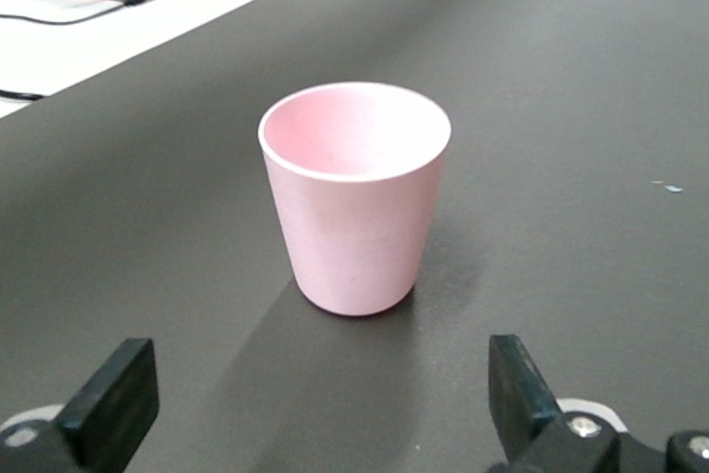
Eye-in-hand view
Question: How close are the fingertips to the pink cup seen at column 351, row 149, distance-wise? Tell me briefly.
Answer: 12.0 centimeters away.

